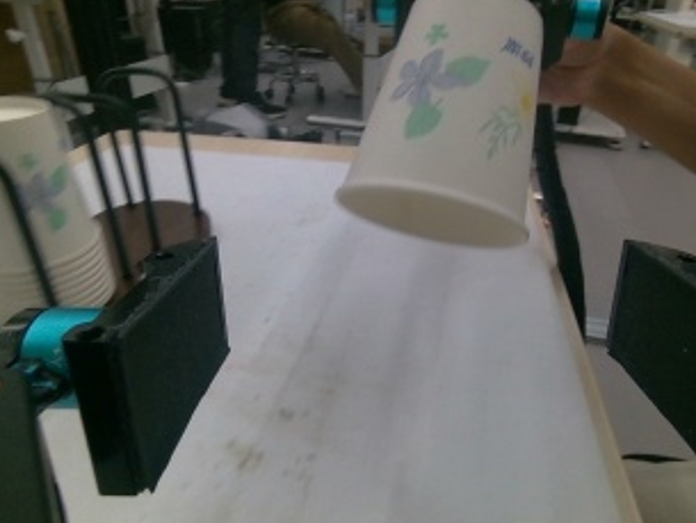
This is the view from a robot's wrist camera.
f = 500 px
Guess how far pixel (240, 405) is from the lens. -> 27.3 cm
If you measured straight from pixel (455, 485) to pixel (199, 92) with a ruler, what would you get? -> 339.1 cm
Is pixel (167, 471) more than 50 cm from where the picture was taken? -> No
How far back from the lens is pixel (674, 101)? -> 32.6 cm
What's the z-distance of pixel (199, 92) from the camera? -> 324.0 cm
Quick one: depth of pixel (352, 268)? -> 39.8 cm
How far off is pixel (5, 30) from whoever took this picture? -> 226.0 cm
